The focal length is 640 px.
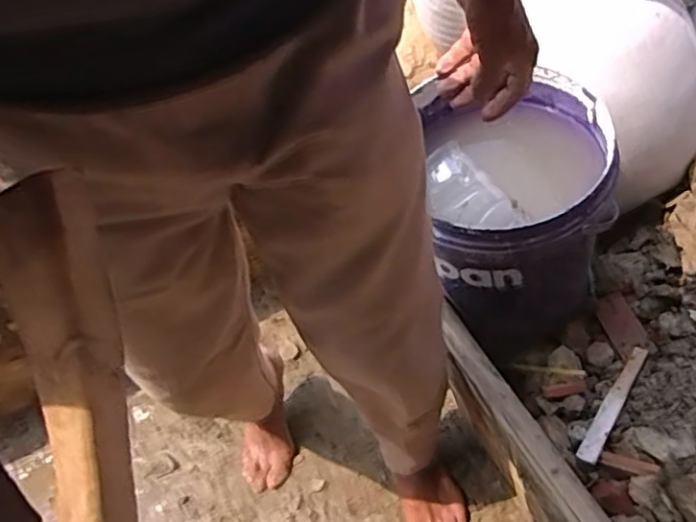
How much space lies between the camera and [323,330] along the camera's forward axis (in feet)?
2.020

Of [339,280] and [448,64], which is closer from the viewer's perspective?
[339,280]

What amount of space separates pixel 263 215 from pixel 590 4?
70.7cm

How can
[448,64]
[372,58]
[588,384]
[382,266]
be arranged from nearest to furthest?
[372,58], [382,266], [448,64], [588,384]

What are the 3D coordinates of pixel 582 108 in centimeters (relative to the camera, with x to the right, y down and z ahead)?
(33.2, -21.5, 88.0)

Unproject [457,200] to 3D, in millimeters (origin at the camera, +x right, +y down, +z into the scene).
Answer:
(143, -76, 816)

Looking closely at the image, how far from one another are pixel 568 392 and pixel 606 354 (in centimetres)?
10.5

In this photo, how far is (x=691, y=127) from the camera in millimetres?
1040

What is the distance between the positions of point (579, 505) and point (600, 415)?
0.608 feet

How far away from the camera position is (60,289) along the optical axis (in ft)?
1.109

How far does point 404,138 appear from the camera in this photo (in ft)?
1.542

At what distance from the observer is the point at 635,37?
0.941 metres

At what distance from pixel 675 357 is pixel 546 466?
1.063 ft

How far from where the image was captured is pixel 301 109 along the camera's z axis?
433 millimetres

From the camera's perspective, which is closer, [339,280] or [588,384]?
[339,280]

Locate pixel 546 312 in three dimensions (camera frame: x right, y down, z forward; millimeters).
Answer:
(299, 76, 916)

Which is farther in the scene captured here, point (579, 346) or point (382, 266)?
point (579, 346)

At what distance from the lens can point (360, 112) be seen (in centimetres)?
44.3

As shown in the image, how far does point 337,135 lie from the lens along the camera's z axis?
0.444 metres

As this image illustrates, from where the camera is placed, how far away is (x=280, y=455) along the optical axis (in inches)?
43.54

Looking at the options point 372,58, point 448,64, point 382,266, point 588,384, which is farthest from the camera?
point 588,384

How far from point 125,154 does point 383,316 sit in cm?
24.4

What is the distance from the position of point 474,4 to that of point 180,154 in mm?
287
